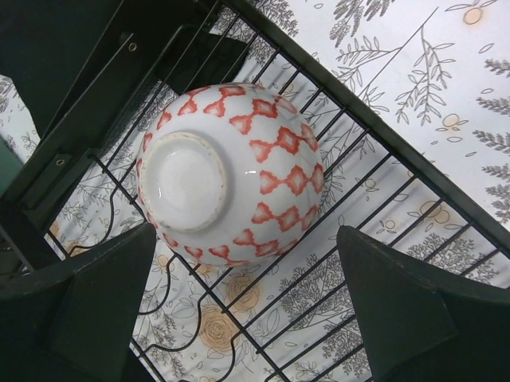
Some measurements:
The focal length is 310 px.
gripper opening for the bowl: 3.8 in.
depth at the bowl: 5.5 in.
